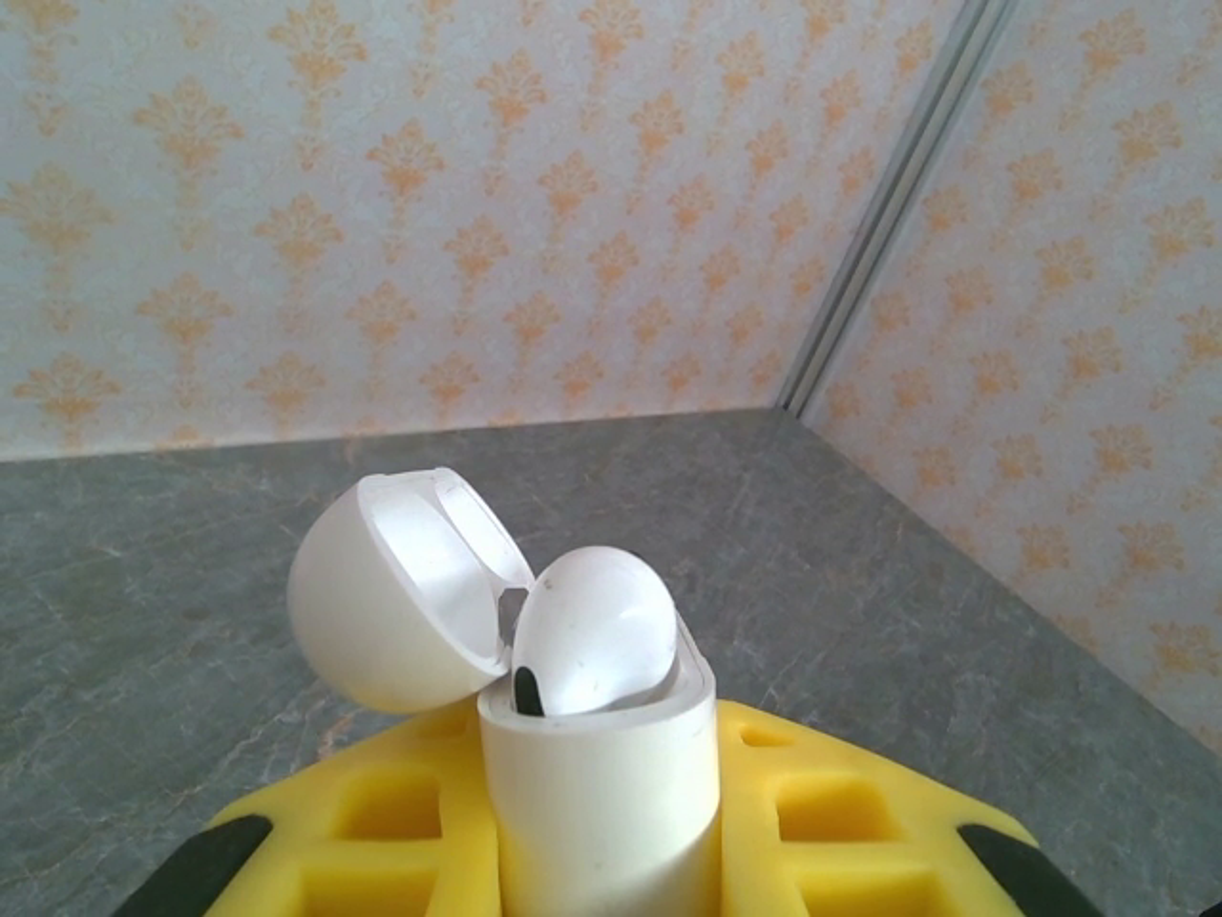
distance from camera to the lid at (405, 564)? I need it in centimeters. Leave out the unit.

5.9

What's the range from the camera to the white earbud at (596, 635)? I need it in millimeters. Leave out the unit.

63

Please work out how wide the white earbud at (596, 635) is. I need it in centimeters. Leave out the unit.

1.4

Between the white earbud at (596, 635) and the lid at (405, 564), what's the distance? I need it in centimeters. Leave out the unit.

1.7

